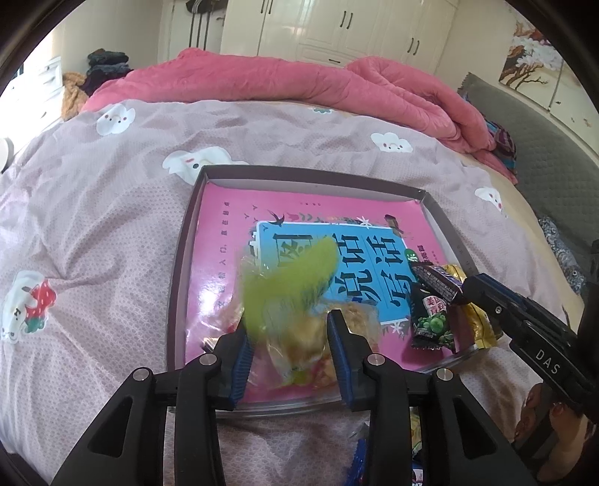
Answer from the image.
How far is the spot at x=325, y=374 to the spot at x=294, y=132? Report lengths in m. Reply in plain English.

In the real scene, the spot at x=325, y=374 and the spot at x=294, y=132 are separated by 0.354 m, point to point.

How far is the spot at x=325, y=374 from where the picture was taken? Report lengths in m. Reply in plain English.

In camera coordinates, the spot at x=325, y=374 has a depth of 0.130 m.

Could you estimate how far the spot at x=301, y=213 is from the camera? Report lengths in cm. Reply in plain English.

Seen from the camera, the spot at x=301, y=213 lies at a depth of 24.1 cm.

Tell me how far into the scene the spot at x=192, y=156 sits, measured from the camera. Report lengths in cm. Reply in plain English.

The spot at x=192, y=156 sits 26.5 cm from the camera.

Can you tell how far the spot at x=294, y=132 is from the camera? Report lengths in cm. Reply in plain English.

The range from the camera to the spot at x=294, y=132 is 34.6 cm.

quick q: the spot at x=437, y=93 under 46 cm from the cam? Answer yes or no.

no

